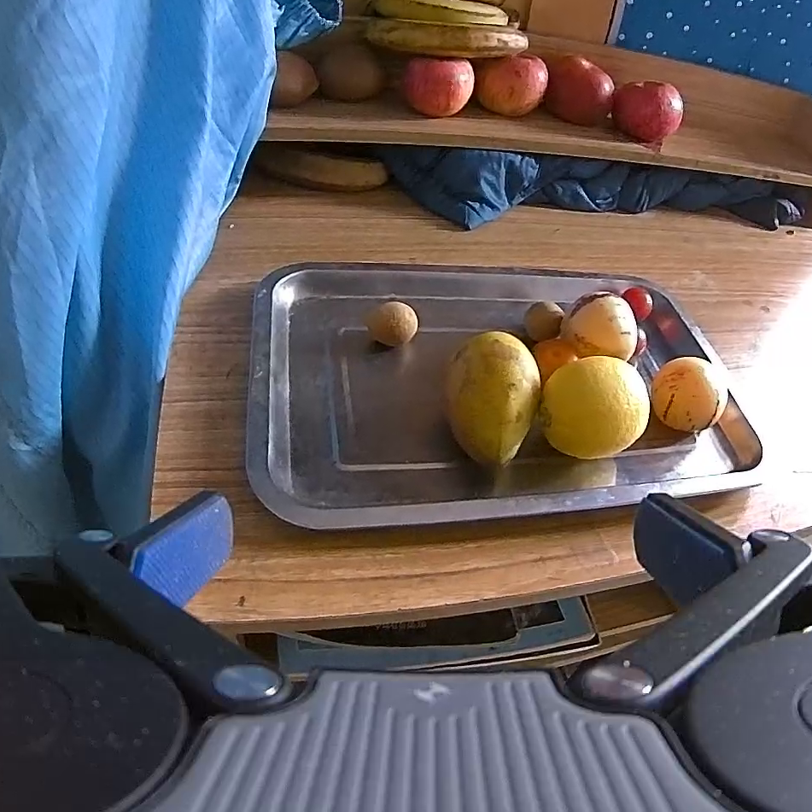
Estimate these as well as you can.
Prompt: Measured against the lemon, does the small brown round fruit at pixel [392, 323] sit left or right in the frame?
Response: left

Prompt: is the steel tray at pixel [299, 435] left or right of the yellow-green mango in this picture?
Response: left

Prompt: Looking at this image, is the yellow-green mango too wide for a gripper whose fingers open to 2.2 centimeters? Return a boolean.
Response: True

